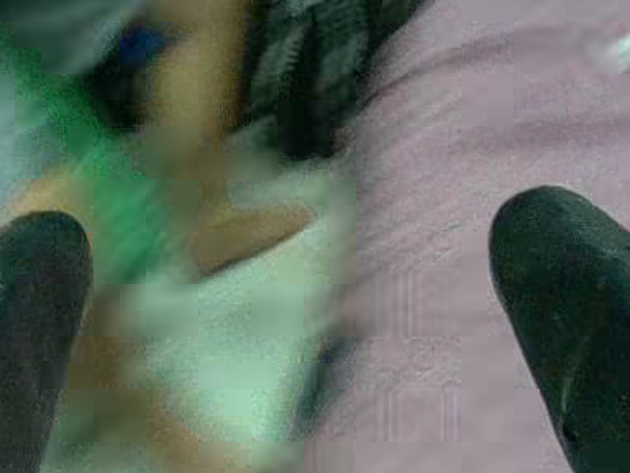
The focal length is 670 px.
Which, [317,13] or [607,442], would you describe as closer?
[607,442]

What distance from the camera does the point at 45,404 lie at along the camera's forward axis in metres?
0.08

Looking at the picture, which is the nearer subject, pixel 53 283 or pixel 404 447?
pixel 53 283

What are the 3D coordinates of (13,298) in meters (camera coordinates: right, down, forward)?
(-0.033, 0.007, 0.070)

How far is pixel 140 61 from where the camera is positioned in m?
0.83

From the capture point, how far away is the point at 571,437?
8.6cm

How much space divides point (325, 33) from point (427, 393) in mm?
715

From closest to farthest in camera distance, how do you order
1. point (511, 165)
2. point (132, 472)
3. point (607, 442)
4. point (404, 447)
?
point (607, 442) → point (404, 447) → point (511, 165) → point (132, 472)

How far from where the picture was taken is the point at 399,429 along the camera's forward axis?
384 mm

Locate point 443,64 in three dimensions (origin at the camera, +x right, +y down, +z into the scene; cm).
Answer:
(11.7, -15.7, 61.7)

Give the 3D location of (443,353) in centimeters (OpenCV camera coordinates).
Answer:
(7.6, 6.9, 41.0)

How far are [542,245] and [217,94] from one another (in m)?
0.80

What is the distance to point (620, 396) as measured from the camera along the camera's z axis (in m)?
0.07

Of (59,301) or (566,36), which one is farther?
(566,36)

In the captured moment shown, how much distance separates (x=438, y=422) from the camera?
0.38m

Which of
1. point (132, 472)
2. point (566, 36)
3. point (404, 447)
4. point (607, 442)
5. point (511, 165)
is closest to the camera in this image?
point (607, 442)

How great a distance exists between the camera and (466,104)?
568mm

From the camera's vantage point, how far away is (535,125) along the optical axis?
1.745ft

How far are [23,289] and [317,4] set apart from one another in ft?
3.16

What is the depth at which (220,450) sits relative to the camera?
2.756 feet

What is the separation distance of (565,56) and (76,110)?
1.972 feet

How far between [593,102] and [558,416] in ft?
1.65

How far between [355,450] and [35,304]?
33.0cm
